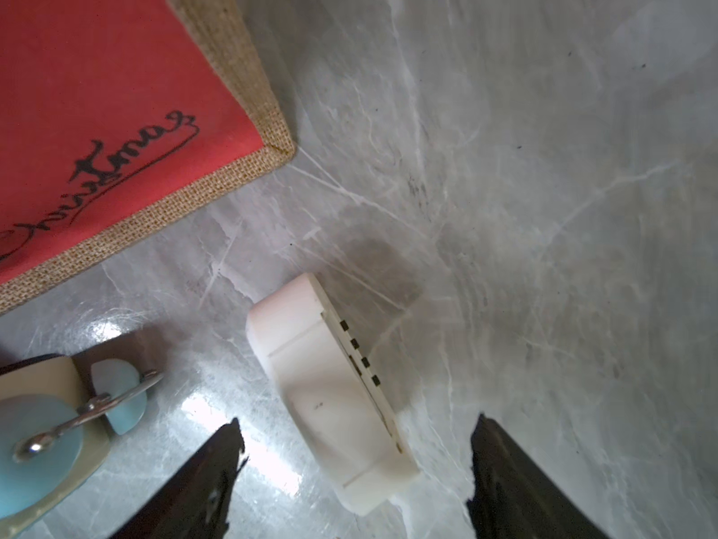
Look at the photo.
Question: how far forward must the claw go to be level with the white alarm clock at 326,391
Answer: 0.018 metres

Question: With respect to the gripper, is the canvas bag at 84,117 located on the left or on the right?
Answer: left

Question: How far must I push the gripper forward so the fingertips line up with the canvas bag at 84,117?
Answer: 0.036 metres

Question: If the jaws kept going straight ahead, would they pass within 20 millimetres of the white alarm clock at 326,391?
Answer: yes

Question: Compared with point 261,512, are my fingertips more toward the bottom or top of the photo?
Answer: top

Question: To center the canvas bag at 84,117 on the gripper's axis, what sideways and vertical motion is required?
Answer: left 0.080 metres / up 0.085 metres

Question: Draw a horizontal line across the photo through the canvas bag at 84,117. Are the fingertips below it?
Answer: yes

